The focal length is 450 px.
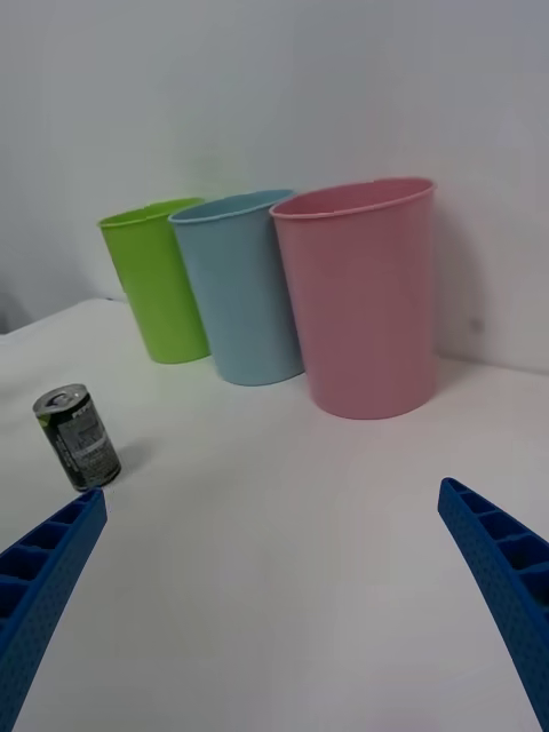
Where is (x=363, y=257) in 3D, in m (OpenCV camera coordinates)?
(0.084, -0.100, 0.404)

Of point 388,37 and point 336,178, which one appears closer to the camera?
point 388,37

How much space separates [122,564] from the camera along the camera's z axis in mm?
376

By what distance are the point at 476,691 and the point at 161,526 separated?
0.879 feet

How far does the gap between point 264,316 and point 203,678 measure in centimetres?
37.7

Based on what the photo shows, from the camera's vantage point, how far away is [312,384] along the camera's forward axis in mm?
530

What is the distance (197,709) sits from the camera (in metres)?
0.268

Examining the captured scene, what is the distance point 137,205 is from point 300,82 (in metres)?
0.438

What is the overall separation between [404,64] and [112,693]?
591 mm

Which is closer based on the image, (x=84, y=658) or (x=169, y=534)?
(x=84, y=658)

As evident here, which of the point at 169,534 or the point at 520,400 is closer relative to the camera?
the point at 169,534

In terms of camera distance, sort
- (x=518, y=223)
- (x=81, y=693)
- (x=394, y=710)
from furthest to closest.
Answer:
(x=518, y=223) → (x=81, y=693) → (x=394, y=710)

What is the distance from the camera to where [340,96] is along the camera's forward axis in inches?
19.89

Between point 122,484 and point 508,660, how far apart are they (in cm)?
36.4

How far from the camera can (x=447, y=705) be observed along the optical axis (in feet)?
0.811

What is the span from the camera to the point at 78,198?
988 millimetres

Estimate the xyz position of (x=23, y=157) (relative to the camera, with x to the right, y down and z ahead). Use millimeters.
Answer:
(-589, -508, 1063)

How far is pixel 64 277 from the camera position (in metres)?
1.235

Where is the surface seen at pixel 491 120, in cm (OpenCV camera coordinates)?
(21.2, -23.8, 42.4)

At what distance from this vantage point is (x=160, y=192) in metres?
0.796

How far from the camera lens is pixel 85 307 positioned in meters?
1.098

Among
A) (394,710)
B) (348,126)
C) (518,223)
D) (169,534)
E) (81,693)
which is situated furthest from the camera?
(348,126)

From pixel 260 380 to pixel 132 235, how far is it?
0.266 metres
